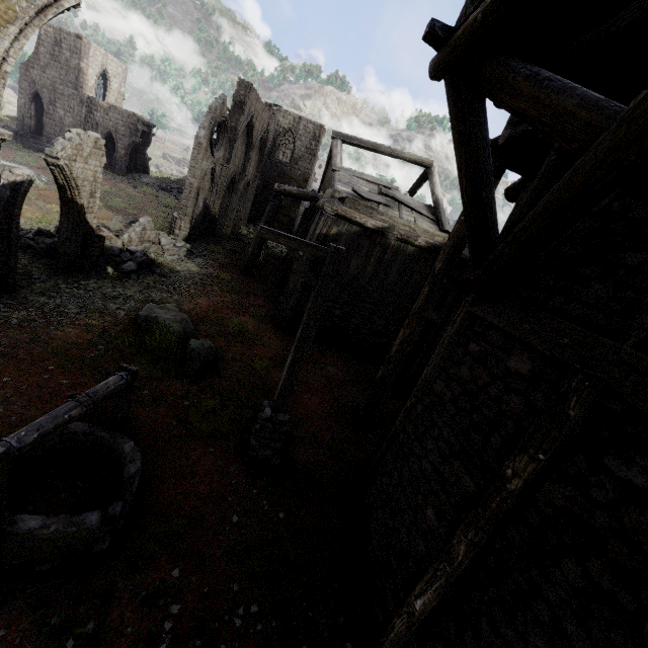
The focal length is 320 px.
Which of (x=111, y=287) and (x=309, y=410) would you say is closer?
(x=309, y=410)

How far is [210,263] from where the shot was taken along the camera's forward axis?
16.6 metres

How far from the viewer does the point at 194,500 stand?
5.77m

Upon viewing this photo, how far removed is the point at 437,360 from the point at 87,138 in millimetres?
11834

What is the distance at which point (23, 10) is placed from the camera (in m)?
6.82

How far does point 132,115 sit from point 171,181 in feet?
29.7

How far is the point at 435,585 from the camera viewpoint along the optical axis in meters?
4.01

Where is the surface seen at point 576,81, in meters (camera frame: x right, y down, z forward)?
(3.08, -2.96, 3.95)

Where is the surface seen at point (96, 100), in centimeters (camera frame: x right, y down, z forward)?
(-2226, -2187, 3173)

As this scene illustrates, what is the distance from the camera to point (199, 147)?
16.9 metres

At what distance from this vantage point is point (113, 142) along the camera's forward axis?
35781 millimetres

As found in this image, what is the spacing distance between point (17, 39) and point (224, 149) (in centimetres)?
1345

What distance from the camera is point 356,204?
12094 millimetres

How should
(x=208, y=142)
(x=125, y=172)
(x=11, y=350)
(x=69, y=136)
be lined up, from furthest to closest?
(x=125, y=172) > (x=208, y=142) > (x=69, y=136) > (x=11, y=350)

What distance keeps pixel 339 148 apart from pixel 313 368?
33.6ft

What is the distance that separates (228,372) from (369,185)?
30.6ft

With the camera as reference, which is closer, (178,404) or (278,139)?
(178,404)

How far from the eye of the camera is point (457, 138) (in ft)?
14.7

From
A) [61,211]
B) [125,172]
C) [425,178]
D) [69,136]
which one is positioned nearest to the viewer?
[69,136]

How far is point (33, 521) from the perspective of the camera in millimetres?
3984

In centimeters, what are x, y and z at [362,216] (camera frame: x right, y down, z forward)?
(147, -406, 1220)

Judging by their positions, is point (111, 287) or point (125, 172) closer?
point (111, 287)

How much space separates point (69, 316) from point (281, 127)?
28491 millimetres
